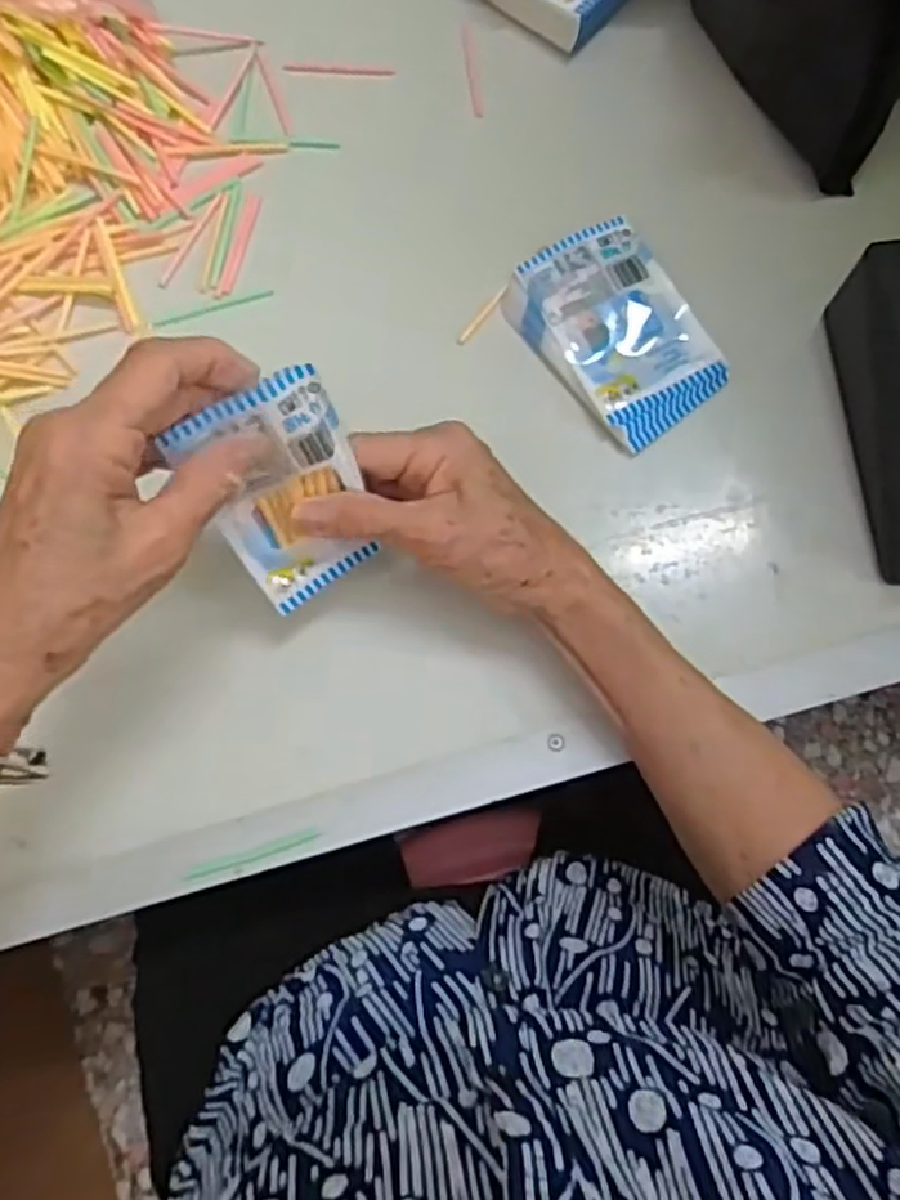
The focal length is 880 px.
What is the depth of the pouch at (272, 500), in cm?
36.7
